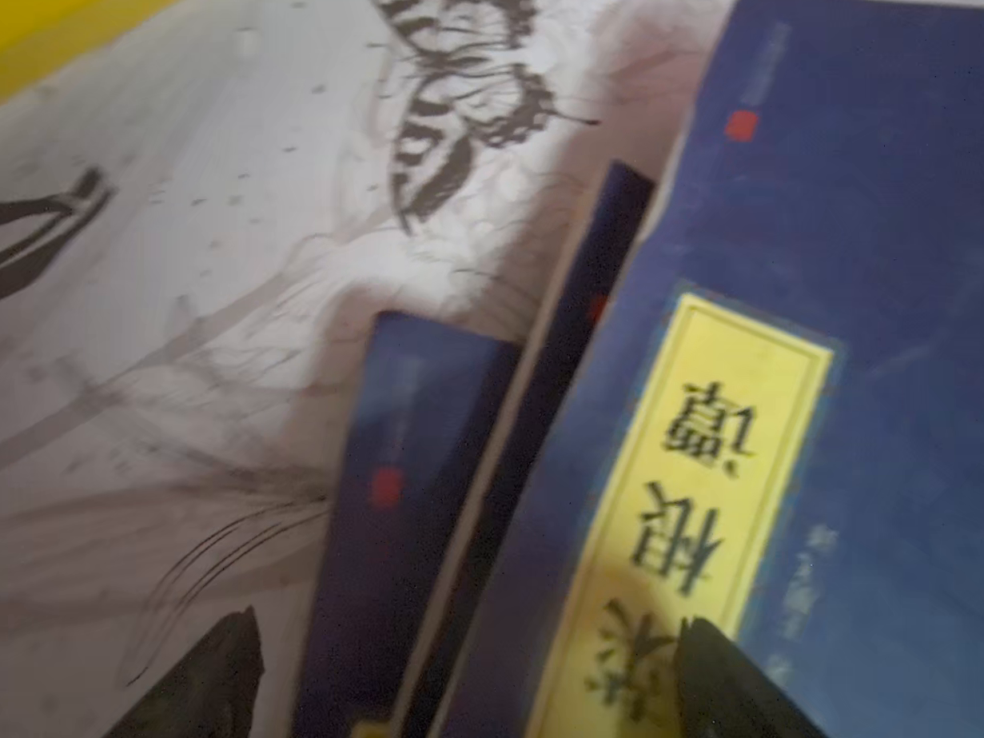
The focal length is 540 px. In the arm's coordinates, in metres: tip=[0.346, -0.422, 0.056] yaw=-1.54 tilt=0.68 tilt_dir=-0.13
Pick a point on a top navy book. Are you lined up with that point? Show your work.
Top navy book: pixel (972, 372)
Where the gripper would land if lowered straight down: (460, 653)
Error right in the image ≈ 0.096 m
Error up in the image ≈ 0.045 m
Image right, in the arm's axes = (cos(yaw), sin(yaw)) = (cos(-1.54), sin(-1.54)) = (0.031, -1.000)
Image up, in the arm's axes = (-sin(yaw), cos(yaw)) = (1.000, 0.031)
Move = error right × image right + error up × image up = 0.096 × (0.031, -1.000) + 0.045 × (1.000, 0.031) = (0.048, -0.095) m
Target = tip + move = (0.346, -0.422) + (0.048, -0.095) = (0.394, -0.517) m
Length of the move = √(0.048² + (-0.095)²) = 0.106 m
Lined up (within 0.02 m)? 0.106 ≥ 0.02, so no
